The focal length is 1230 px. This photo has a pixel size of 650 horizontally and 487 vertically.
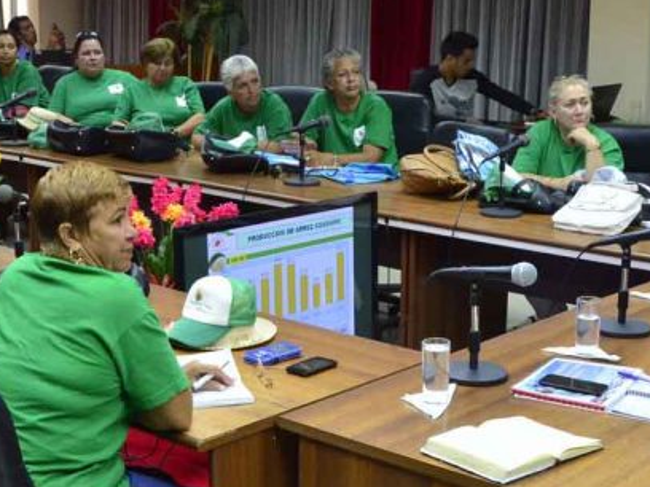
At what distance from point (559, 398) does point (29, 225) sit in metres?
1.10

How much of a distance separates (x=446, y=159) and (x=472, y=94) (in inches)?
98.8

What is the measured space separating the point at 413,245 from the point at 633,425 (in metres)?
2.08

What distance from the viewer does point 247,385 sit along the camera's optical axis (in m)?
2.55

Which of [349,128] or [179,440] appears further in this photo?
[349,128]

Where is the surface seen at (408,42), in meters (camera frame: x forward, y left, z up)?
(9.55, -0.65, 1.57)

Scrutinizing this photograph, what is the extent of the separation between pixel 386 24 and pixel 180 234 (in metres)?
7.22

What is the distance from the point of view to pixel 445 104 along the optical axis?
7.04 metres

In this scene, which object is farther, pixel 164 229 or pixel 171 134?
pixel 171 134

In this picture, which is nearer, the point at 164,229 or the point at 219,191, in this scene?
the point at 164,229

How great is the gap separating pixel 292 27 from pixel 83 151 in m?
4.85

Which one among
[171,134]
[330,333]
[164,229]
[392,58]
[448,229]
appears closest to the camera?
[330,333]

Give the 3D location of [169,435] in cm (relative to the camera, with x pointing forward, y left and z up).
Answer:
(229, 29, -36)

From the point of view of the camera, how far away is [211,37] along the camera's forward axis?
10.3m

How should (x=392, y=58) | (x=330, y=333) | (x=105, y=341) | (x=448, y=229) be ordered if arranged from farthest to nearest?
(x=392, y=58)
(x=448, y=229)
(x=330, y=333)
(x=105, y=341)

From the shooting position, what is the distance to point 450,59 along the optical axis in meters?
6.92

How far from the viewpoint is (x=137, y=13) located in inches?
450

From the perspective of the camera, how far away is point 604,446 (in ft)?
7.42

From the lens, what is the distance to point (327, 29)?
33.0 ft

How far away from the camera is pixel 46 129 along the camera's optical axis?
230 inches

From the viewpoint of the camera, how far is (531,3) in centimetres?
879

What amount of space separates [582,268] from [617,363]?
51.3 inches

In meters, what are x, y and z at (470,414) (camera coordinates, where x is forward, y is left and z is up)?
(2.41, -0.28, -0.33)
